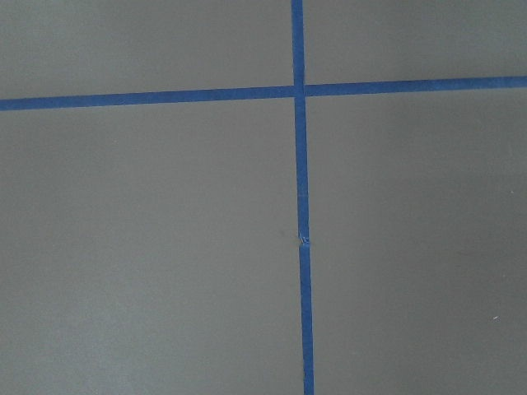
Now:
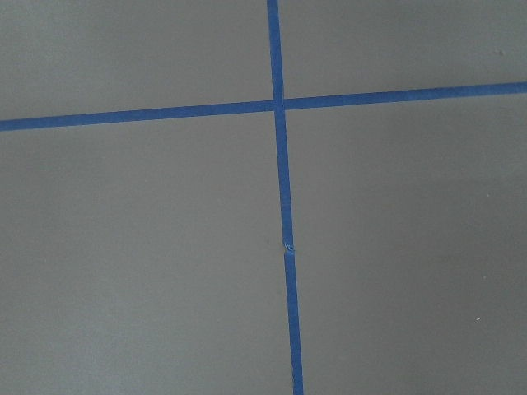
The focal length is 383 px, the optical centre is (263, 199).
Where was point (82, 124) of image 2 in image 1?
[93, 105]
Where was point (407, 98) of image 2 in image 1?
[433, 88]
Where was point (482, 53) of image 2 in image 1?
[514, 43]
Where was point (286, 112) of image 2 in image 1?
[307, 99]
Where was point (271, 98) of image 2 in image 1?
[291, 83]
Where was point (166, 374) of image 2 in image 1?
[175, 365]
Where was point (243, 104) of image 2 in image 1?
[262, 89]
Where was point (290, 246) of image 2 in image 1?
[305, 238]
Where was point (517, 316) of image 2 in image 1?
out of view
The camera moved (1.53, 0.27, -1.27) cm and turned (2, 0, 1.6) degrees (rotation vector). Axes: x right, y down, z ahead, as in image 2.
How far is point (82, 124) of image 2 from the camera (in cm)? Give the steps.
In image 1: (93, 105)
Lens distortion: small
With the camera's turn undone = (93, 105) rotated by (-2, 0, -1.6) degrees = (92, 124)
Shift in x = 92 − 82 = 10 px
Pixels from centre = 92 − 263 = -171 px
Depth = (focal length × move right − pixels from centre × move ahead) ÷ shift = (383 × 1.53 − (-171) × (-1.27)) ÷ 10 = (585.99 − 217.17) ÷ 10 = 368.82 ÷ 10 = 36.9 cm
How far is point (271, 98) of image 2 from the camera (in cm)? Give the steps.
In image 1: (291, 83)
Lens distortion: small
With the camera's turn undone = (291, 83) rotated by (-2, 0, -1.6) degrees = (288, 97)
Shift in x = 288 − 271 = 17 px
Pixels from centre = 288 − 263 = 25 px
Depth = (focal length × move right − pixels from centre × move ahead) ÷ shift = (383 × 1.53 − 25 × (-1.27)) ÷ 17 = (585.99 − (-31.75)) ÷ 17 = 617.74 ÷ 17 = 36.3 cm
